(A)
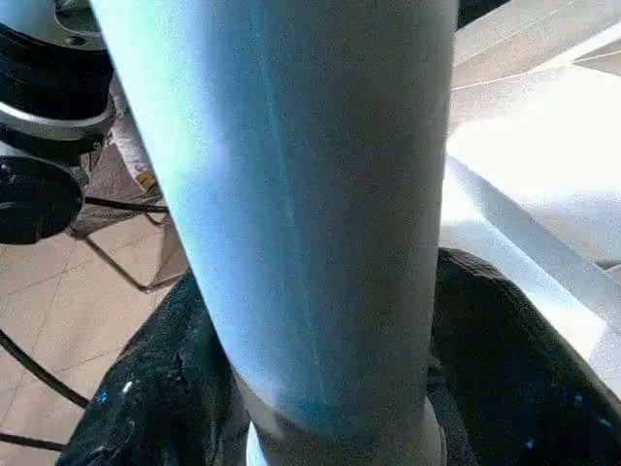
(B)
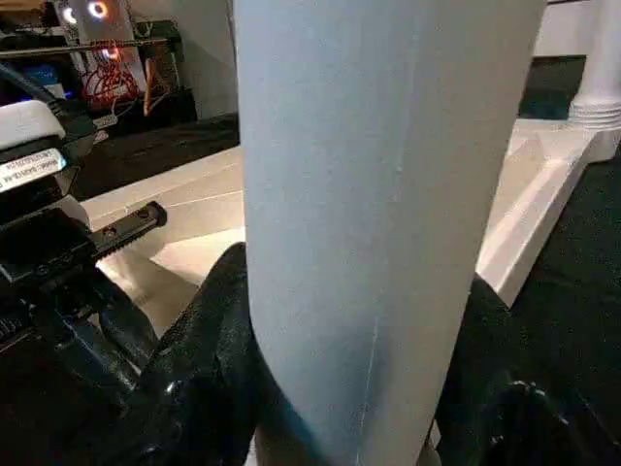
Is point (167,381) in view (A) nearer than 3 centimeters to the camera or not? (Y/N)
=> N
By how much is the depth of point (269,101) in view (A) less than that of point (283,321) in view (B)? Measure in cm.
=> 2.2
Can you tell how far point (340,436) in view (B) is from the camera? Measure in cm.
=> 6.8
